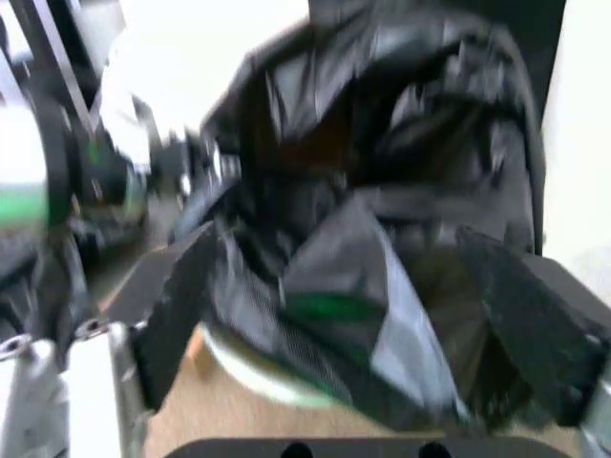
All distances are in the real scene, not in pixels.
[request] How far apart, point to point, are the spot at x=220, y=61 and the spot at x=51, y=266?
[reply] 488 millimetres.
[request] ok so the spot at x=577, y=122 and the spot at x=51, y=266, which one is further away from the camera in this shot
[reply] The spot at x=51, y=266.
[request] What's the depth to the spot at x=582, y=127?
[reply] 382 millimetres.
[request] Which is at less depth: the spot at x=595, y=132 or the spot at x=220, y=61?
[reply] The spot at x=595, y=132.
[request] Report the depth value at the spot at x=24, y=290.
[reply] 633 millimetres.
